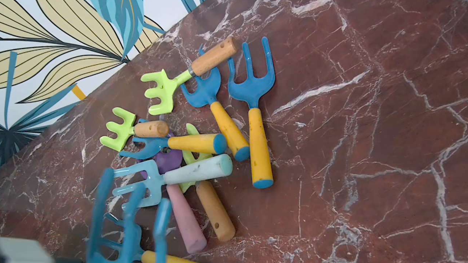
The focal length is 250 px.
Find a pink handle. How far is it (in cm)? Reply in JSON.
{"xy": [192, 235], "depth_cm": 30.4}
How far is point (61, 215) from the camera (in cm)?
48.0
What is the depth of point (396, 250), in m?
0.234
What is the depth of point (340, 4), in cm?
35.5
